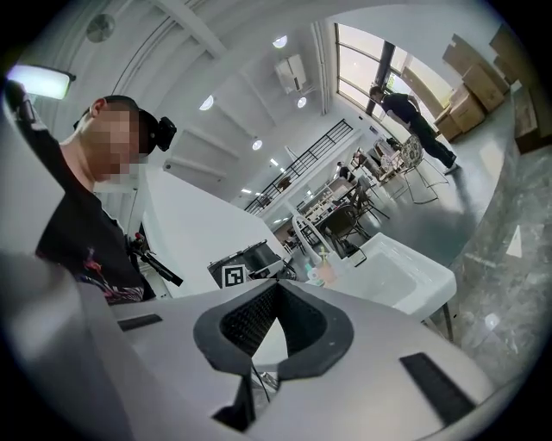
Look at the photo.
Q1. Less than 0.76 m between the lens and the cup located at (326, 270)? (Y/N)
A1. Y

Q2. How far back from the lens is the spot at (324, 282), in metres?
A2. 0.574 m

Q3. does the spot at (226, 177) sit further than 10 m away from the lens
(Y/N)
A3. N

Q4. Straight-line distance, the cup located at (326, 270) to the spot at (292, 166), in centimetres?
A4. 614.5 cm

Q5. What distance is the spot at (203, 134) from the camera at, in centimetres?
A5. 370.8 cm

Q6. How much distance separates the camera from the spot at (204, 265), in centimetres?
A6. 100.5 cm

